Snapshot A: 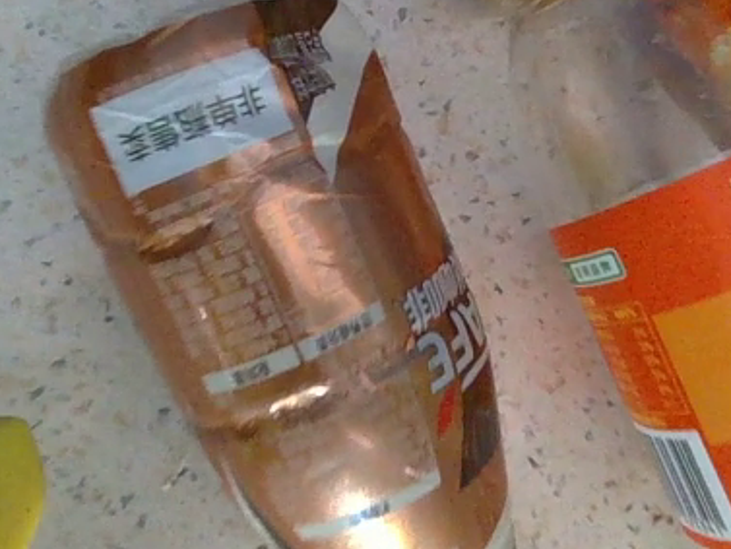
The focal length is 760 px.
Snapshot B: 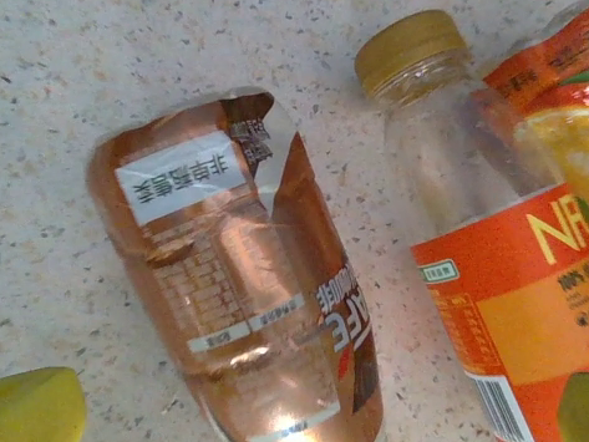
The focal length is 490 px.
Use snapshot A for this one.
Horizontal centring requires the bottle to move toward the left.
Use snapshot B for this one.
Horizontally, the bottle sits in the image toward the right.
